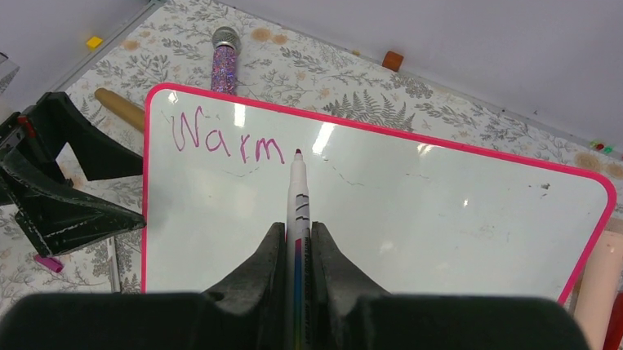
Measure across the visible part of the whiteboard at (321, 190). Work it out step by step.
Actual span ≈ 43.1 cm
Edge pixels: (143, 187), (615, 197)
Span in the image = sqrt((615 - 143)^2 + (197 - 187)^2) = 472 px
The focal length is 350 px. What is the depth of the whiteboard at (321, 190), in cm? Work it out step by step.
Distance from the camera = focal length * actual span / span in the image = 350 * 43.1 / 472 = 32.0 cm
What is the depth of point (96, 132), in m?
0.367
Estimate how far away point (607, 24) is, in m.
0.445
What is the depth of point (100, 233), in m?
0.319
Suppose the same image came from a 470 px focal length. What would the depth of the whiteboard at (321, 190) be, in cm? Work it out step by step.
Distance from the camera = focal length * actual span / span in the image = 470 * 43.1 / 472 = 42.9 cm
